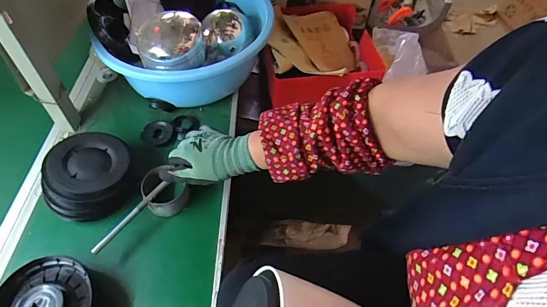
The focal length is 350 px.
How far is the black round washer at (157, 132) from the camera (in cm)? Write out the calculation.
Endpoints: (141, 133), (173, 133)
Physical size ≈ 6.8 cm
Apparent size = 173 - 141 = 32 px
Distance from the camera = focal length · physical size / apparent size = 350 · 6.8 / 32 = 74.4 cm
